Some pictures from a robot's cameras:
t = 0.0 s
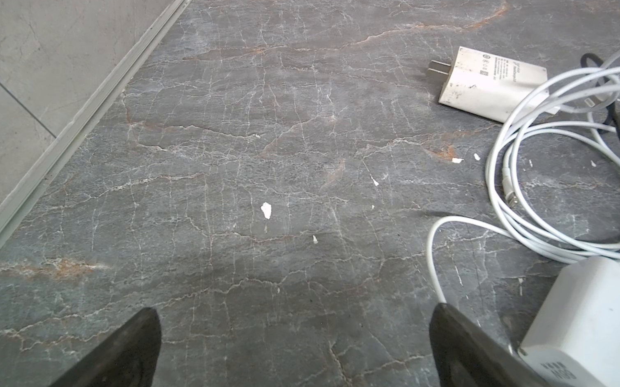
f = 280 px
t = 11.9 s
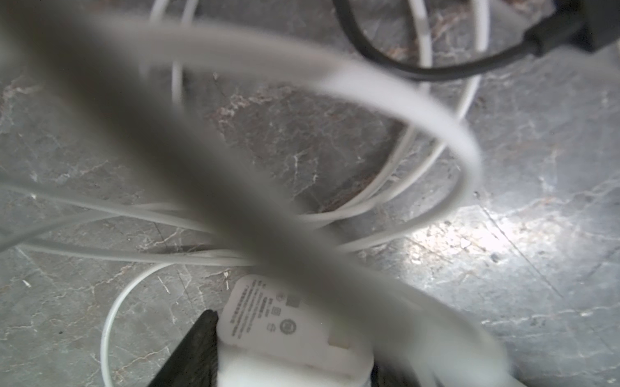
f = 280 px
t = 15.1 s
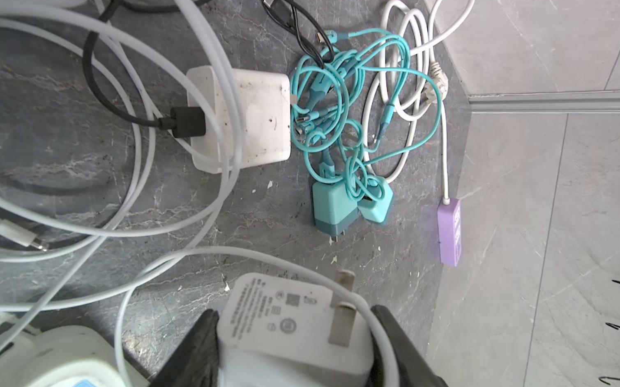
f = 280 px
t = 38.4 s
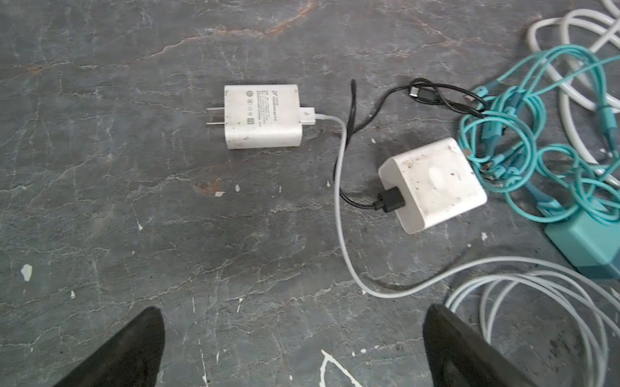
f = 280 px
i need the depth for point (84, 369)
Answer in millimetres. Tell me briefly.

Looks like 70 millimetres.

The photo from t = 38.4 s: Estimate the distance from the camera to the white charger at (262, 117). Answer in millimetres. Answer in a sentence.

The depth is 205 millimetres.

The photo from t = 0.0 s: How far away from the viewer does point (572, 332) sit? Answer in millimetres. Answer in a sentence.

It's about 118 millimetres away.

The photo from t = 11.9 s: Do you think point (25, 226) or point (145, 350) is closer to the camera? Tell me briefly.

Looks like point (25, 226).

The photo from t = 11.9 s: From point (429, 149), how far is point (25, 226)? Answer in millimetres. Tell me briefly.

Close to 167 millimetres.

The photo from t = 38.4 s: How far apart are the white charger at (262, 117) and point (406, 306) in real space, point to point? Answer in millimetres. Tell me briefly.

Close to 168 millimetres.

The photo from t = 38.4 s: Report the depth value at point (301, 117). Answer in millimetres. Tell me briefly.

Maybe 223 millimetres.

